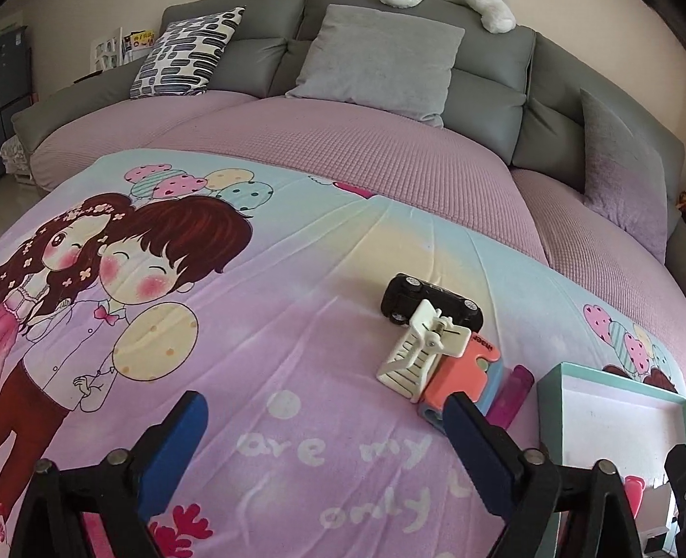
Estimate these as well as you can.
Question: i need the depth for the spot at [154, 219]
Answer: 24.5 centimeters

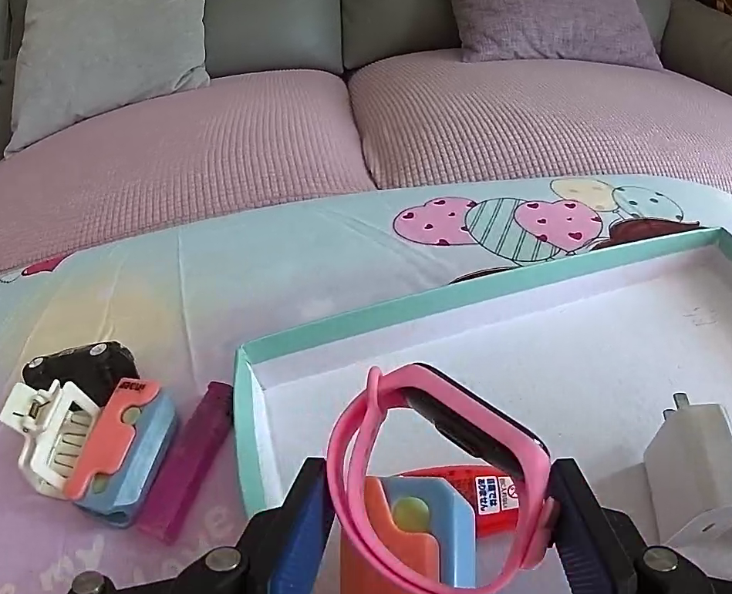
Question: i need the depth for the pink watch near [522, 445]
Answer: 10.0 centimeters

